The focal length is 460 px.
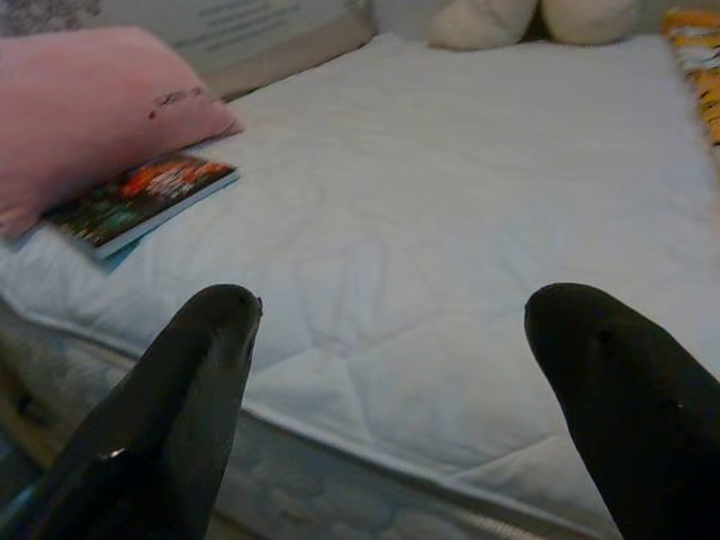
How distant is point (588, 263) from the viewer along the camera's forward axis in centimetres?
39.4

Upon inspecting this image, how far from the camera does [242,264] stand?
0.45m

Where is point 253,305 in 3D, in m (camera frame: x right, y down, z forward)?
(-0.023, 0.009, 0.101)

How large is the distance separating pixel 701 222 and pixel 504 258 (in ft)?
0.64

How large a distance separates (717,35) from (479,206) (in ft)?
2.81

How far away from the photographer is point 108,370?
488mm

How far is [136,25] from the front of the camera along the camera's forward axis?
2.606ft

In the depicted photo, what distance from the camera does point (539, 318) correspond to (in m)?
0.10

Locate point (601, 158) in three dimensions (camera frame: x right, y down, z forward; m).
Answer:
(0.300, -0.133, 0.557)

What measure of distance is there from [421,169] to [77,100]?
0.43 metres

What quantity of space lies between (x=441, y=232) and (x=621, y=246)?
16.2 centimetres

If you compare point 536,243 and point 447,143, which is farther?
point 447,143

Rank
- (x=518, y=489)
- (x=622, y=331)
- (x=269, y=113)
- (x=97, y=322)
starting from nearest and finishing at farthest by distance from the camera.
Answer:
(x=622, y=331), (x=518, y=489), (x=97, y=322), (x=269, y=113)

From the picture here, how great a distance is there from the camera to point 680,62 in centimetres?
82.5

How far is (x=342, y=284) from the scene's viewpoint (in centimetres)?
40.9

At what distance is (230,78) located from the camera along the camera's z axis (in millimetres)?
928

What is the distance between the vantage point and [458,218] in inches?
18.61

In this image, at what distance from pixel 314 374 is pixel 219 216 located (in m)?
0.24

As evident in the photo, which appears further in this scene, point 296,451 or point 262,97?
point 262,97

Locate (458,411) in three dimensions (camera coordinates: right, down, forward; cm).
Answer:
(7.1, 10.3, 32.2)

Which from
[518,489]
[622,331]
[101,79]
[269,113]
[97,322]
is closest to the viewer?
[622,331]

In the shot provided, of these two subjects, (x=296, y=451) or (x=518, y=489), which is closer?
(x=518, y=489)

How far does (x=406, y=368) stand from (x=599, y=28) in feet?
3.29
